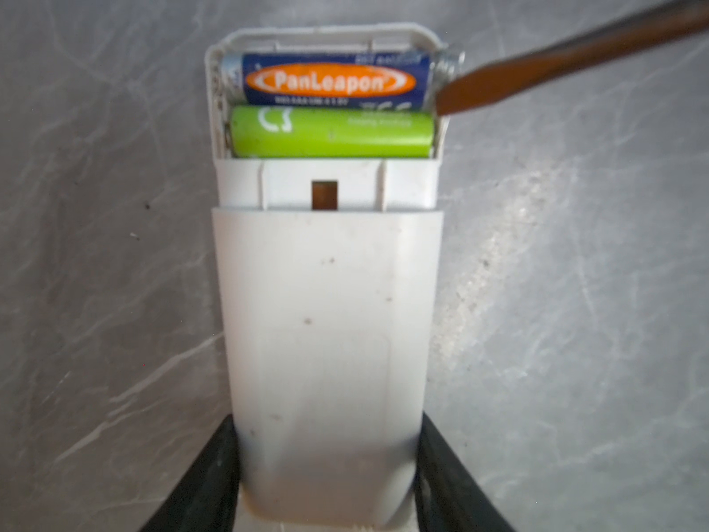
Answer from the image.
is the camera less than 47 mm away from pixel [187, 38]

no

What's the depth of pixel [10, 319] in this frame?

91 mm

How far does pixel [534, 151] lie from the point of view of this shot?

79 mm

